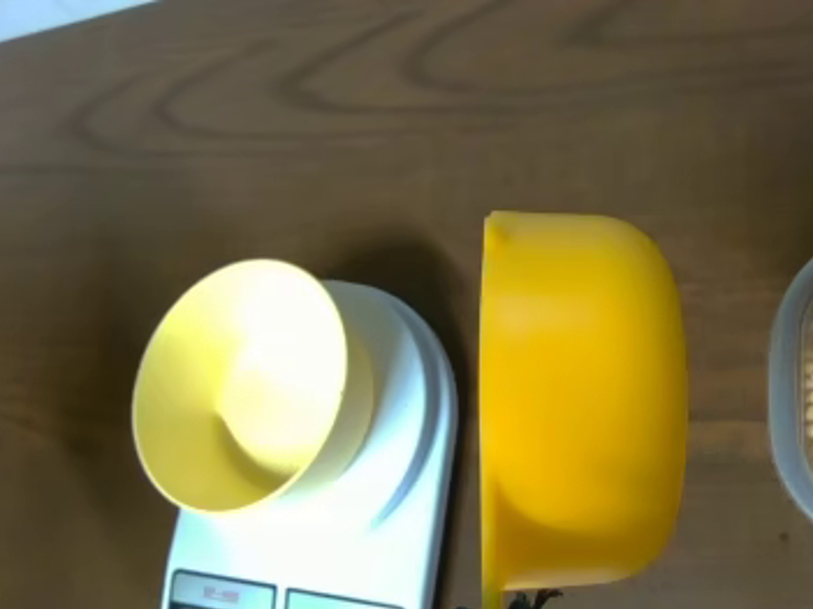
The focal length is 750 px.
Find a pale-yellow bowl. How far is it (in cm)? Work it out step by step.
Position in the image: (253, 397)
Edge pixels: (214, 274), (279, 494)
Size in pixels = √((279 − 214)² + (494 − 274)²) = 229 px
True size ≈ 11.0 cm
Distance from the camera = focal length × true size ÷ size in pixels = 750 × 11.0 ÷ 229 = 36.0 cm
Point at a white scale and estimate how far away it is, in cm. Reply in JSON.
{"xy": [299, 582], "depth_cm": 36.9}
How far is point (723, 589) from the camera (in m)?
0.319
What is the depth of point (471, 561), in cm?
36.2
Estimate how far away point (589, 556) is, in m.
0.094
